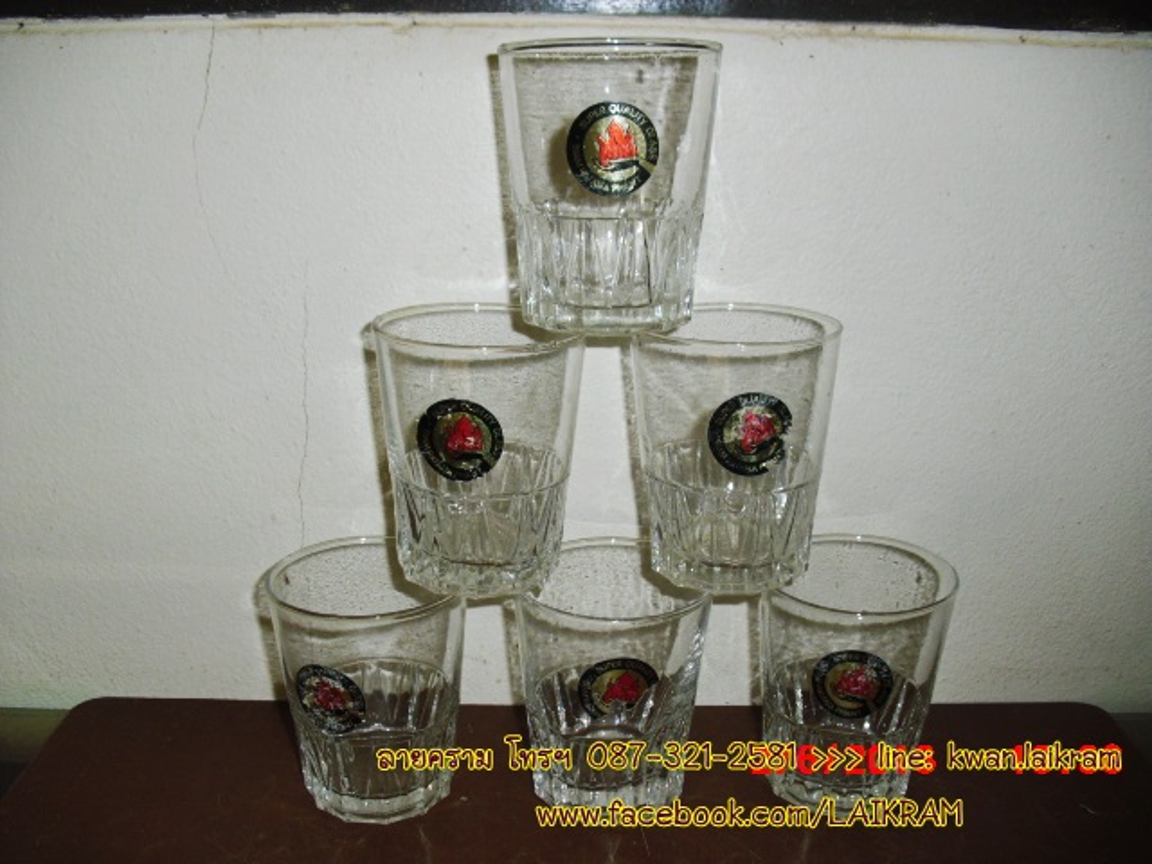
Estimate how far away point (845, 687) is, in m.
0.306
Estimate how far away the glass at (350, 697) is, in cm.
32.9
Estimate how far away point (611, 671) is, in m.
0.302
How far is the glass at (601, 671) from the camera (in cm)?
32.8
